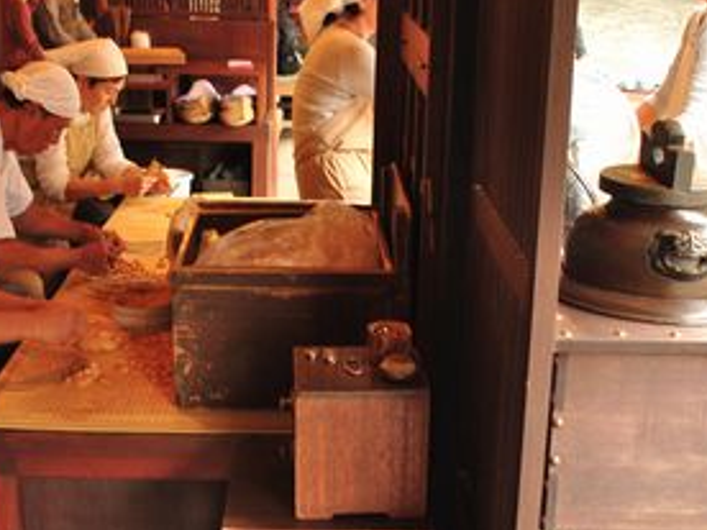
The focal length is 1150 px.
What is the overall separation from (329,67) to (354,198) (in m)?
0.78

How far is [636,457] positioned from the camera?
270cm

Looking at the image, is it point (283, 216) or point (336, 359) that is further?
point (283, 216)

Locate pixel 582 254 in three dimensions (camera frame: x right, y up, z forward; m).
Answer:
(0.58, 0.03, 2.93)

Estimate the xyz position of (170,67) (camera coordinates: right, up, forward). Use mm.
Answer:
(-1661, 1785, 10432)

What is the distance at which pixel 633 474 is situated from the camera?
2.72m

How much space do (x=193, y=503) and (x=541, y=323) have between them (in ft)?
5.68

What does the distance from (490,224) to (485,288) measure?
8.1 inches

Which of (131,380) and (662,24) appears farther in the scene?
(662,24)

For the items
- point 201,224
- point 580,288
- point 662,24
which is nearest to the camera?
point 580,288

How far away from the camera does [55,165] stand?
20.5ft

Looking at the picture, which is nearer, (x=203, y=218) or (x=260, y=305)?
(x=260, y=305)

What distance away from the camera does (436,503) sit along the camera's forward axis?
12.3 feet

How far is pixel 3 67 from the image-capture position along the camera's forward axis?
10.5 m

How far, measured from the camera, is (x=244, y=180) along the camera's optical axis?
373 inches

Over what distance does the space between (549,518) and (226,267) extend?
1381 millimetres

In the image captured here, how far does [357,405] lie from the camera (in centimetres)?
303

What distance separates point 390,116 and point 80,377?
2081 mm

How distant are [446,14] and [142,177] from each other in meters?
3.55

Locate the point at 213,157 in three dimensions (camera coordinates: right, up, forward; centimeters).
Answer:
(-116, 89, 959)

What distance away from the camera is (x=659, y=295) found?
276 cm

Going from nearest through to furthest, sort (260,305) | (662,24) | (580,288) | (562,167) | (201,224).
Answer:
(562,167), (580,288), (260,305), (201,224), (662,24)

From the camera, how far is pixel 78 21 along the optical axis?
11.3 metres
